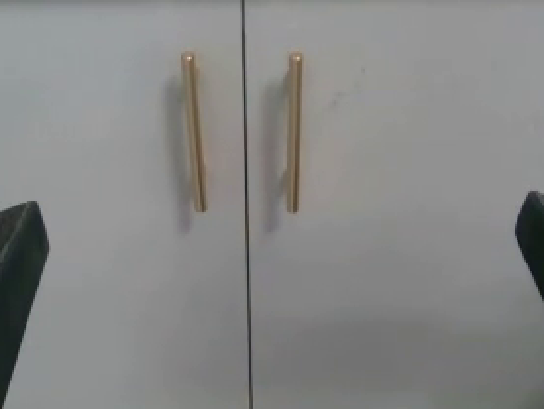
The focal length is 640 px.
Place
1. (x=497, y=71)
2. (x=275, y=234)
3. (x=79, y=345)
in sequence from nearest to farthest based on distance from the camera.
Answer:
1. (x=497, y=71)
2. (x=275, y=234)
3. (x=79, y=345)

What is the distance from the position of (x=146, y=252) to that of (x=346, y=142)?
0.230 m

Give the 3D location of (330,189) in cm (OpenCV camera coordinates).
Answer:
(5.3, -1.3, 59.8)

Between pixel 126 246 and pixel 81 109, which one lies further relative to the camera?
pixel 126 246

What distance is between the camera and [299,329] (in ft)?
2.379

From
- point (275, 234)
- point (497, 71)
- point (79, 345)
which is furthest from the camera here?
point (79, 345)

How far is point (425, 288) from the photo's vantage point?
0.684 meters

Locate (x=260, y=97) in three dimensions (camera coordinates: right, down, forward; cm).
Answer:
(-1.0, -8.7, 53.6)

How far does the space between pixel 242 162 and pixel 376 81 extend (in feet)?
0.440

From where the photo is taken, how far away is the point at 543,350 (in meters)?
0.755

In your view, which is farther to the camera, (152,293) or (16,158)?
(152,293)

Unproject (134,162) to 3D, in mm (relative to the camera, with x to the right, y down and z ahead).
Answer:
(-123, -37, 572)

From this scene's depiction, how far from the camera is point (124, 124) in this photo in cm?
54.8

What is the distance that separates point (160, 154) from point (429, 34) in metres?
0.243

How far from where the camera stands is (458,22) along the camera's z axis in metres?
0.499

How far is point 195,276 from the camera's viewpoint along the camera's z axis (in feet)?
2.191

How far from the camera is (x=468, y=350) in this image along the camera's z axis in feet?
2.474

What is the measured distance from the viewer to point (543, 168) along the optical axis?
1.930 ft

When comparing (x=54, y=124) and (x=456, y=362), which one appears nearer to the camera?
(x=54, y=124)

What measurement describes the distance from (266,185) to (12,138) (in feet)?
0.749

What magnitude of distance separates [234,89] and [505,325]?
41.9cm

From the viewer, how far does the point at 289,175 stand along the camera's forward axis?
55.1 centimetres

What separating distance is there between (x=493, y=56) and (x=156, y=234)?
0.340 meters
